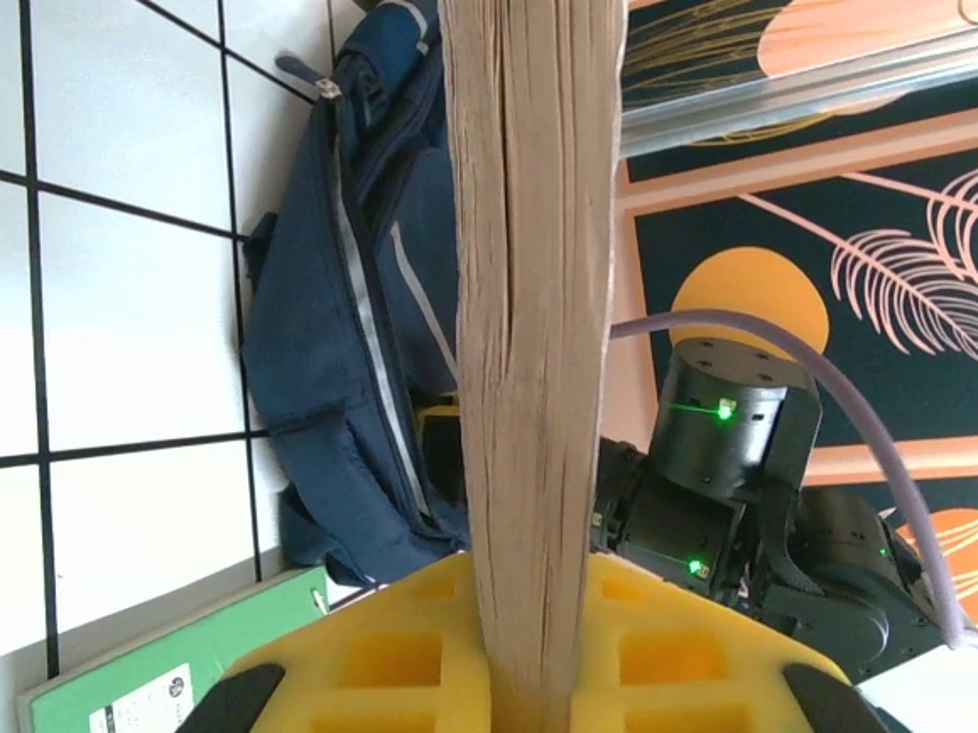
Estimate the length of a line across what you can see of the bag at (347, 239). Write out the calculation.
Actual size ≈ 31.1 cm
Opposite edges: (340, 52), (360, 582)
Size in pixels = sqrt((360 - 340)^2 + (582 - 52)^2) = 530 px
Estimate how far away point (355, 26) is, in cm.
47.0
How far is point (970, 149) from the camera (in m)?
0.721
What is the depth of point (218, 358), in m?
0.315
